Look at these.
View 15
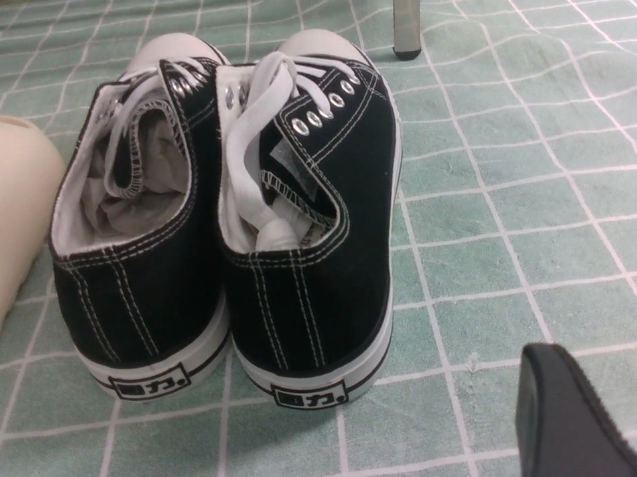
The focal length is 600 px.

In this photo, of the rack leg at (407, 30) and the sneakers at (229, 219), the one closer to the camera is the sneakers.
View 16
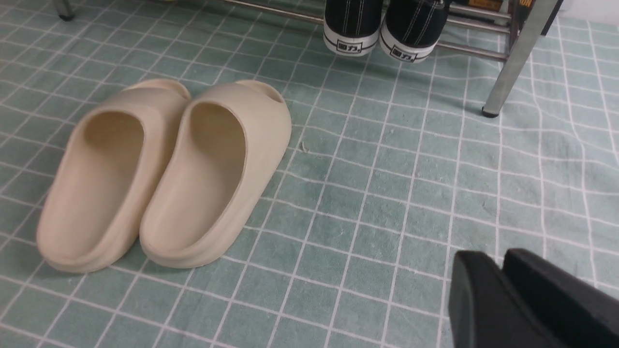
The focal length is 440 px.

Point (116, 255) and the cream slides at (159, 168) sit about 10cm from each other.
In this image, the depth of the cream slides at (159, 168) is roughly 46cm.
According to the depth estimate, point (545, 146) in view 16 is 55cm from the camera.
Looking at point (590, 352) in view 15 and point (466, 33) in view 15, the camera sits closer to point (590, 352) in view 15.
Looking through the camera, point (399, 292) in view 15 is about 29cm away.
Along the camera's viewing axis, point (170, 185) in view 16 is 45cm out.
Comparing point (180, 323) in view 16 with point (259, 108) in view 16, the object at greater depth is point (259, 108) in view 16.
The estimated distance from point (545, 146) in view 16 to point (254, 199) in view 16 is 37cm.
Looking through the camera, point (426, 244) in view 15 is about 32cm away.
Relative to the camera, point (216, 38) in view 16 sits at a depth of 67cm.
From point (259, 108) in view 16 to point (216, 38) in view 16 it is 24cm.
